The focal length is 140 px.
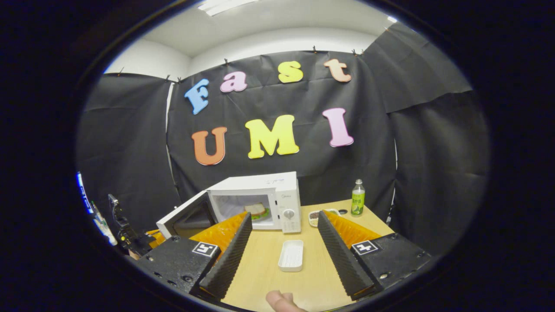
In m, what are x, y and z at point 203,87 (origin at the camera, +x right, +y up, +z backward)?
(-0.626, 0.663, -0.868)

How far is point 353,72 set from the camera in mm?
775

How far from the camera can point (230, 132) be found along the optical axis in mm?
939

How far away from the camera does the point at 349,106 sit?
0.82 meters

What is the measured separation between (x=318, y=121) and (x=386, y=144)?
1.760 ft

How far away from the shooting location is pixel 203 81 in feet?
2.82

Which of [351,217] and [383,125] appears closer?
[351,217]

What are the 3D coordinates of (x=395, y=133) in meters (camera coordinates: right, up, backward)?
(0.804, 0.202, -0.695)

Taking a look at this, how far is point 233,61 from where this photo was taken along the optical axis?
864mm

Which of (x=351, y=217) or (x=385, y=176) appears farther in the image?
(x=385, y=176)

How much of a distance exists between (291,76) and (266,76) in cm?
19.3

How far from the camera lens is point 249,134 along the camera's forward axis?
0.96 metres

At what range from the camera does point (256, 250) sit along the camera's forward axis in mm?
426

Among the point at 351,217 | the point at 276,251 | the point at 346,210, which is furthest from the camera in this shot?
the point at 346,210

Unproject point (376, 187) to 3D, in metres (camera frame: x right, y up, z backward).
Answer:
(0.688, -0.234, -0.792)

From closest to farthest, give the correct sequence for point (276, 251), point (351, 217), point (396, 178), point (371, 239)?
point (371, 239)
point (276, 251)
point (351, 217)
point (396, 178)

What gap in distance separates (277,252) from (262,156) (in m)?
0.71

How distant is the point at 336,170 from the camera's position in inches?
34.13

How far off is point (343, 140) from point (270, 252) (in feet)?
2.74

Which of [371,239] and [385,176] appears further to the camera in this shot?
[385,176]

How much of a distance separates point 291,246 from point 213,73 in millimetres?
1408

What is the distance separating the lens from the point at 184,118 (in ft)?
2.87

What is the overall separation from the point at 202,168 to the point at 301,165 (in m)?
0.73
